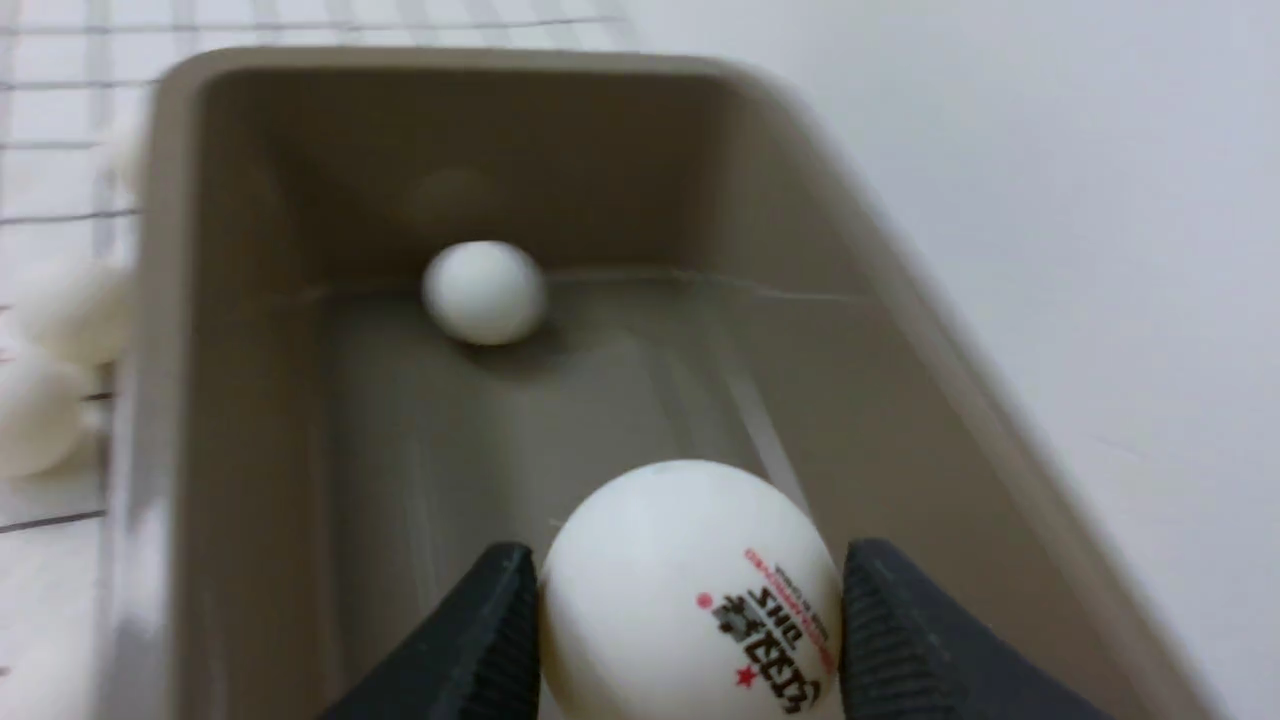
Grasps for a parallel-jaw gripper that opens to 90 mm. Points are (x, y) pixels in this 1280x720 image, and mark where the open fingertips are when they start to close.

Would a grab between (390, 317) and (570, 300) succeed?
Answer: Yes

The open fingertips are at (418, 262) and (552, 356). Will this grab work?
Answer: No

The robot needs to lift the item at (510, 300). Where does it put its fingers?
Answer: [[375, 288], [587, 327]]

